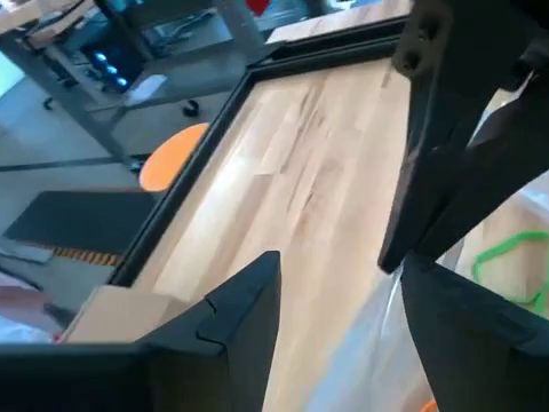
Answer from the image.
Seen from the camera, of the spot at (117, 198) and the spot at (374, 314) the further one is the spot at (117, 198).
Along the camera's viewing axis, the spot at (30, 203) is 291.6 cm out.
The spot at (221, 300) lies at roughly 7.5 cm from the camera.
Along the camera's viewing axis, the spot at (279, 377) is 28.8 cm out.
Comparing how far the spot at (344, 205) and the spot at (539, 173) are from the camera, the nearer is the spot at (539, 173).
